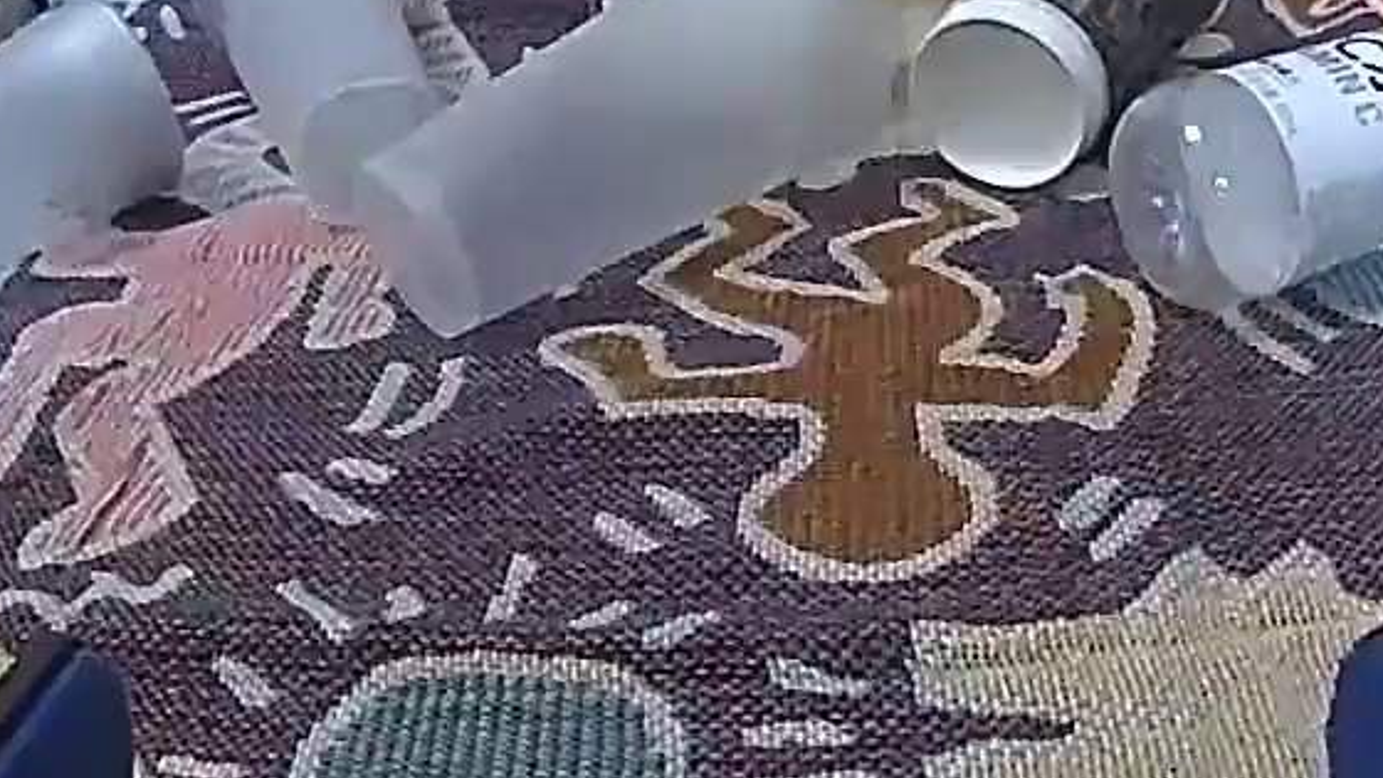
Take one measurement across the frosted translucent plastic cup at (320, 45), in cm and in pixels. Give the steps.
Physical size: about 6.6 cm
Endpoints: (246, 86), (402, 0)
Apparent size = sqrt((402 - 246)^2 + (86 - 0)^2) = 178 px
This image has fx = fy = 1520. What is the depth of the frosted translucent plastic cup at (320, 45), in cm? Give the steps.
Depth = focal length * physical size / apparent size = 1520 * 6.6 / 178 = 56.4 cm
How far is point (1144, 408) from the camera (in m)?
0.36
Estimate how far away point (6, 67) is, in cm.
49.9
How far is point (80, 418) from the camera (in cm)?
40.8
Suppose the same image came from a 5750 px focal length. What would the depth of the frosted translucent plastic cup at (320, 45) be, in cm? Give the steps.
Depth = focal length * physical size / apparent size = 5750 * 6.6 / 178 = 213.2 cm
